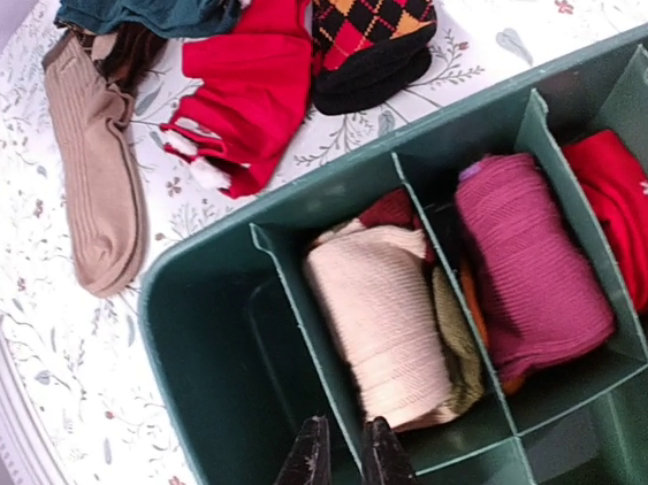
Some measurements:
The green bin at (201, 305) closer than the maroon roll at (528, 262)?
no
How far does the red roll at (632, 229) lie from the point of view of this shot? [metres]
approximately 0.13m
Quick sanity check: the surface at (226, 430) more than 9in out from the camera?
no
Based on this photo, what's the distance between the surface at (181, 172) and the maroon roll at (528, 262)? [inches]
approximately 9in
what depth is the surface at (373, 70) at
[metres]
approximately 0.19m
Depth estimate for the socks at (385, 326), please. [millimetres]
approximately 148mm
